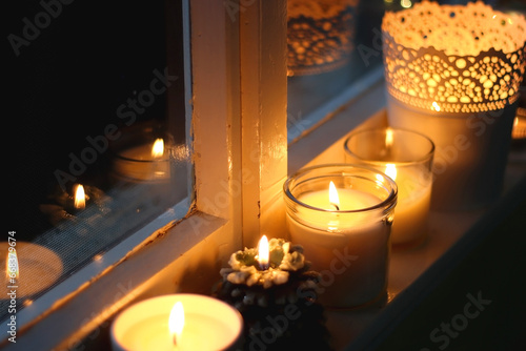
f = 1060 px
For a two-finger grasp, how wide is the glowing flame at pixel (177, 322)? In cm, please. Format: JSON
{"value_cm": 0.8}
Work out how far the glowing flame at pixel (177, 322) is from the camera's viewpoint. In cm, please. Format: JSON
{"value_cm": 57.0}
How long do you think the glowing flame at pixel (177, 322) is? In cm, please. Format: JSON
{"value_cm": 2.3}
